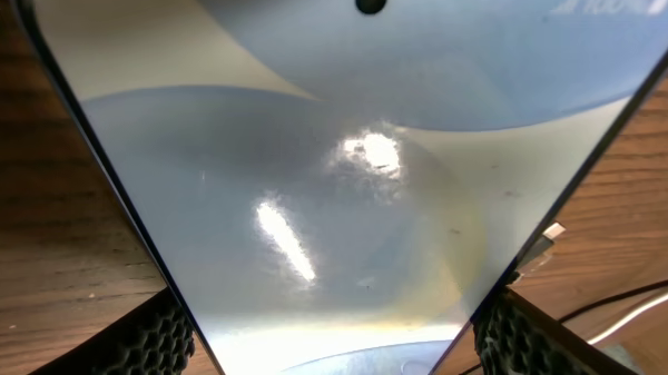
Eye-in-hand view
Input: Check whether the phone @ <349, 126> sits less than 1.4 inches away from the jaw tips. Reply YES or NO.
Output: NO
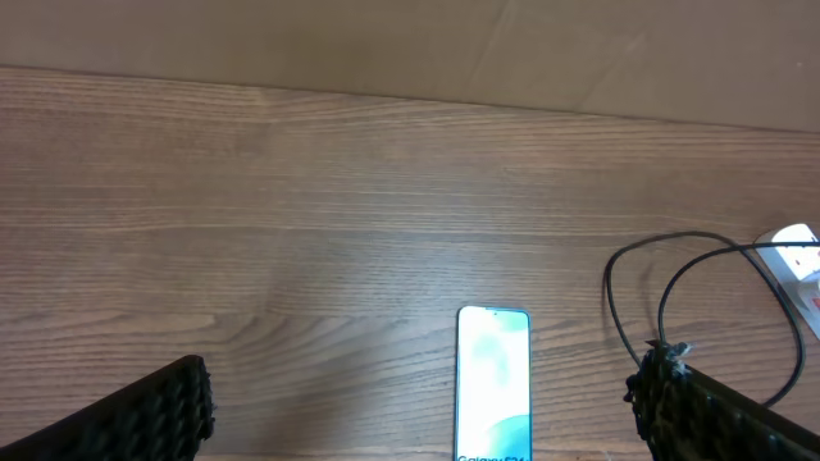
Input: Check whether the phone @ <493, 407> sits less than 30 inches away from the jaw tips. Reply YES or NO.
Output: YES
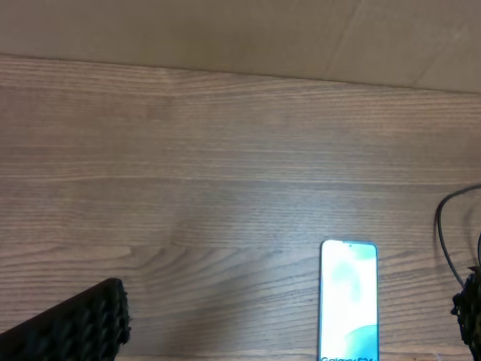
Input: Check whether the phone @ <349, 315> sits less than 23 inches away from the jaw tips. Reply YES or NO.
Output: YES
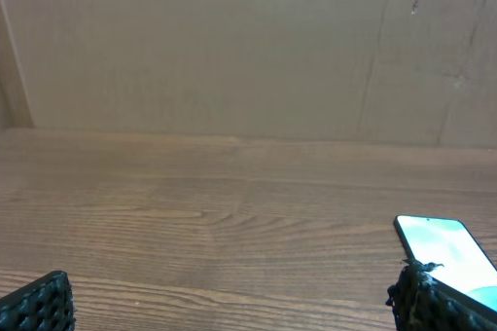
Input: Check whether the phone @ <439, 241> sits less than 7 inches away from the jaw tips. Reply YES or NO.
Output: NO
